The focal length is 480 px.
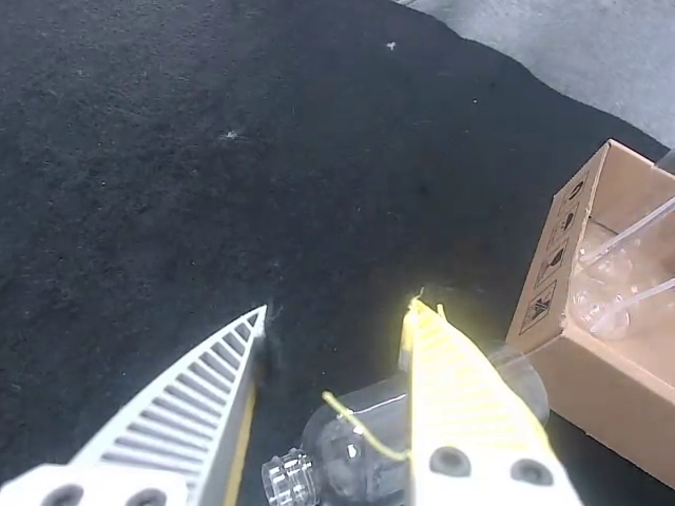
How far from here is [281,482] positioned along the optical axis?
0.503 ft

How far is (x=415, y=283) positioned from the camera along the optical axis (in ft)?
0.82

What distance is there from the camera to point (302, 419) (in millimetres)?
196

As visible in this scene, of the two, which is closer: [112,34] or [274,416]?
[274,416]

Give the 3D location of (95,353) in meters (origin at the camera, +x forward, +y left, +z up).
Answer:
(0.191, 0.091, -0.042)

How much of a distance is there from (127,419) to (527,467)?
7.0 centimetres

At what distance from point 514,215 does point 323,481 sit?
206mm

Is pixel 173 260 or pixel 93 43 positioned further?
pixel 93 43

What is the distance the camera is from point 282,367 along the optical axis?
0.677 ft

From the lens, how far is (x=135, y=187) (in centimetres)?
23.9

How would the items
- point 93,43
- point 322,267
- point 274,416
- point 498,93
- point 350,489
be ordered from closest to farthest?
point 350,489
point 274,416
point 322,267
point 93,43
point 498,93

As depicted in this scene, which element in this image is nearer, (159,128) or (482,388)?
(482,388)

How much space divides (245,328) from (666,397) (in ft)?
0.56

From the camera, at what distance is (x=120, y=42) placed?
11.60 inches

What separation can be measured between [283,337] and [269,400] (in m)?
0.03

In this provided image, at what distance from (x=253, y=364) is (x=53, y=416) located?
109 millimetres

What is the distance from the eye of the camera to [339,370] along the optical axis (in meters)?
0.21

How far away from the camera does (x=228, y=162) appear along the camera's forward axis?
263 millimetres

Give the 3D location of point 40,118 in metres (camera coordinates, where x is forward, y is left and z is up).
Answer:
(0.248, 0.146, 0.067)

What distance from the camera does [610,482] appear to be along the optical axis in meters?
0.21

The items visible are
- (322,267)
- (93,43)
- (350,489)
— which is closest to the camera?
(350,489)

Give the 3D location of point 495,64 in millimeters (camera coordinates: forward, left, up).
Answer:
(393, -139, 149)

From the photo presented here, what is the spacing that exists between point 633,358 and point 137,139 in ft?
0.95
